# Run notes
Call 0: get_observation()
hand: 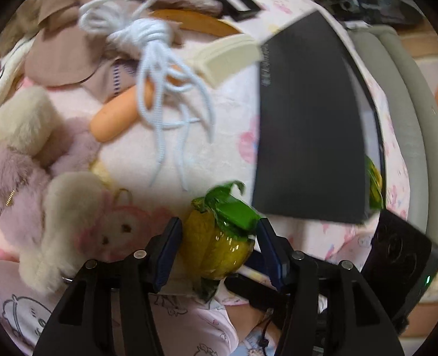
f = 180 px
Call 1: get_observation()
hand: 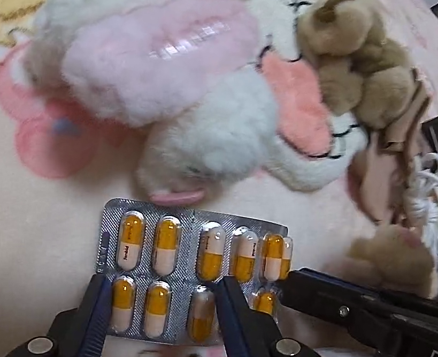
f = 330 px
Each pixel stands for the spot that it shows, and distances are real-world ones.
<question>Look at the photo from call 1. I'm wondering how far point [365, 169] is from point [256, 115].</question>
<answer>13.7 centimetres</answer>
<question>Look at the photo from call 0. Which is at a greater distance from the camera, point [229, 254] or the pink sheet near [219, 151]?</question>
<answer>the pink sheet near [219, 151]</answer>
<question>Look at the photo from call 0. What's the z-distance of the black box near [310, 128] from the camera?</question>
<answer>13.3 centimetres</answer>
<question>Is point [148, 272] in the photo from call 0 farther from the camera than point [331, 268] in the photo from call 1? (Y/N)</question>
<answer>N</answer>
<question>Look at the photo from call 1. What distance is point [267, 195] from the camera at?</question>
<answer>18.1 centimetres</answer>
